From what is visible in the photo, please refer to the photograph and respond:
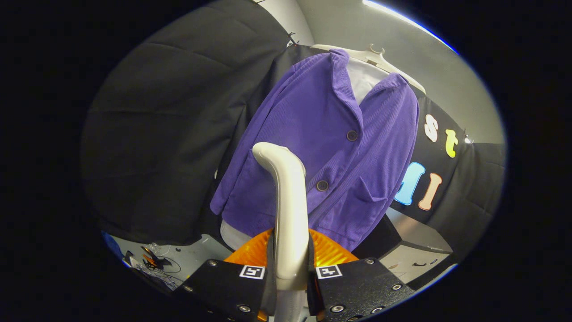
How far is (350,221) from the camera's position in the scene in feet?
0.894

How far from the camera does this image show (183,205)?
71.3 cm

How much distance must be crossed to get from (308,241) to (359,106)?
287 mm

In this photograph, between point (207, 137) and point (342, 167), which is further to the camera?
point (207, 137)

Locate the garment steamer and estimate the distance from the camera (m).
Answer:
(288, 210), 0.121 m

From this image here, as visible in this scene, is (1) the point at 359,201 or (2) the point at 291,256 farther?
(1) the point at 359,201

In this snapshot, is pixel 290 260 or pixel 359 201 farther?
pixel 359 201

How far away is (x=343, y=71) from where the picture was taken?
248mm

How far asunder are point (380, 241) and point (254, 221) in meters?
0.358

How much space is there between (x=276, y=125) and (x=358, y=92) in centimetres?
20.9

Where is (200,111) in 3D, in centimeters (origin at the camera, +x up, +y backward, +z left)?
(33.3, -61.4, 47.4)

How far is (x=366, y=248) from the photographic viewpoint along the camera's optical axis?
34.4 cm

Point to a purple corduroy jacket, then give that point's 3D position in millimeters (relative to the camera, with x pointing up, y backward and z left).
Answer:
(321, 147), at (42, -277, -61)

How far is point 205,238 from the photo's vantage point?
1094mm

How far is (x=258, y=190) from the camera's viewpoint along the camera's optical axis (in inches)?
11.75

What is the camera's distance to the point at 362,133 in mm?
238

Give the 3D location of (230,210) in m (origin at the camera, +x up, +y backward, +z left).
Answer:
(-0.121, -0.317, 0.143)

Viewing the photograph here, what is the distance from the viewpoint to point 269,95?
0.311 m

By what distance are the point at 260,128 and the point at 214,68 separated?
0.639 m

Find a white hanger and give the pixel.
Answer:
[372, 56]
